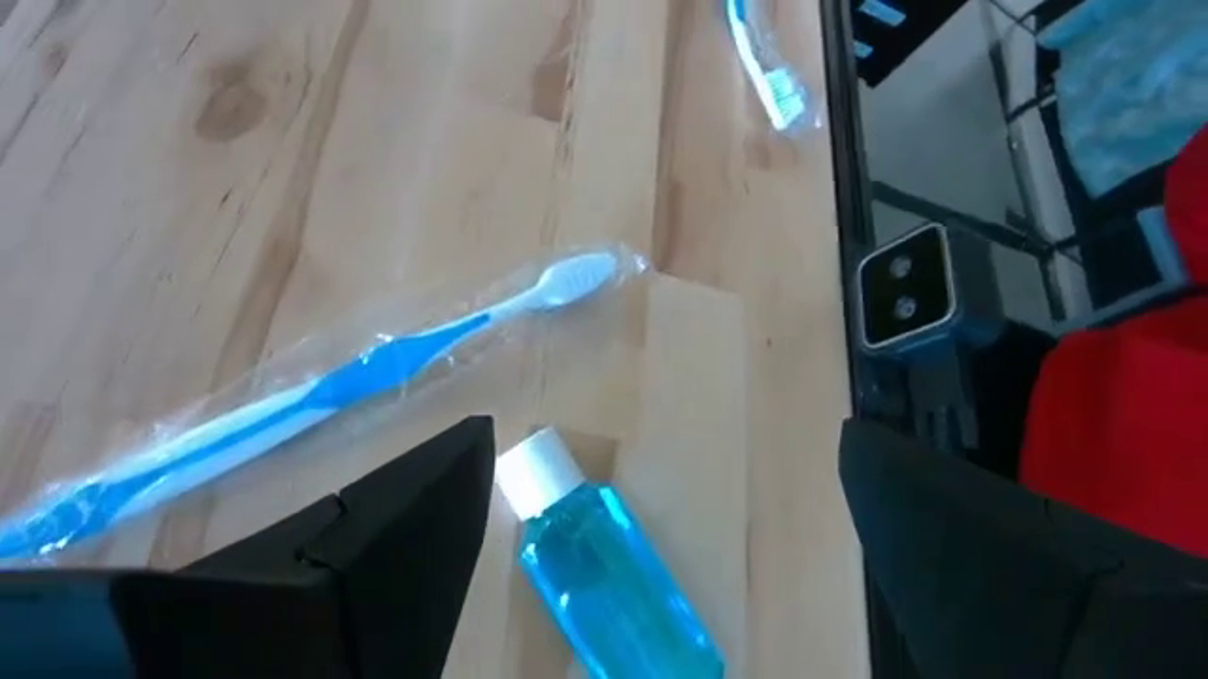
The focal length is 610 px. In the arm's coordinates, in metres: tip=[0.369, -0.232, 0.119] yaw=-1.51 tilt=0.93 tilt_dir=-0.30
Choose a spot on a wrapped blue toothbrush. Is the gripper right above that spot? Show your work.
Wrapped blue toothbrush: pixel (378, 359)
Spot straight below the gripper: (520, 534)
Offset right in the picture ~ -0.046 m
Offset up in the picture ~ 0.047 m
Picture right, in the arm's axes = (cos(yaw), sin(yaw)) = (cos(-1.51), sin(-1.51)) = (0.061, -0.998)
Picture up, in the arm's axes = (-sin(yaw), cos(yaw)) = (0.998, 0.061)
Move = offset right * picture right + offset up * picture up = -0.046 * (0.061, -0.998) + 0.047 * (0.998, 0.061) = (0.044, 0.049) m
Target = tip + move = (0.369, -0.232) + (0.044, 0.049) = (0.413, -0.183) m
Length of the move = sqrt(0.044**2 + 0.049**2) = 0.066 m
Lined up (within 0.02 m)? 0.066 >= 0.02, so no
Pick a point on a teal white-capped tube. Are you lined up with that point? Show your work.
Teal white-capped tube: pixel (604, 578)
Spot straight below the gripper: (520, 534)
Offset right in the picture ~ 0.025 m
Offset up in the picture ~ -0.011 m
Picture right, in the arm's axes = (cos(yaw), sin(yaw)) = (cos(-1.51), sin(-1.51)) = (0.061, -0.998)
Picture up, in the arm's axes = (-sin(yaw), cos(yaw)) = (0.998, 0.061)
Move = offset right * picture right + offset up * picture up = 0.025 * (0.061, -0.998) + (-0.011) * (0.998, 0.061) = (-0.009, -0.026) m
Target = tip + move = (0.369, -0.232) + (-0.009, -0.026) = (0.360, -0.258) m
Length of the move = sqrt((-0.009)**2 + (-0.026)**2) = 0.028 m
Lined up (within 0.02 m)? 0.028 >= 0.02, so no
